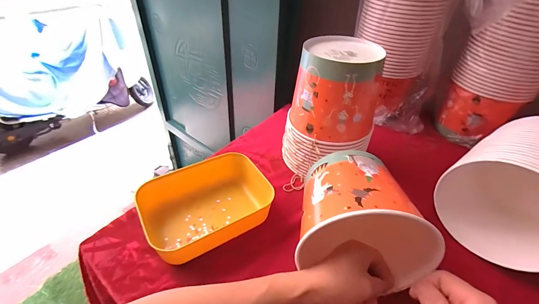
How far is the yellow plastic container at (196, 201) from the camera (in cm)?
43.1
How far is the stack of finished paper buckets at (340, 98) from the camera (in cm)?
48.3
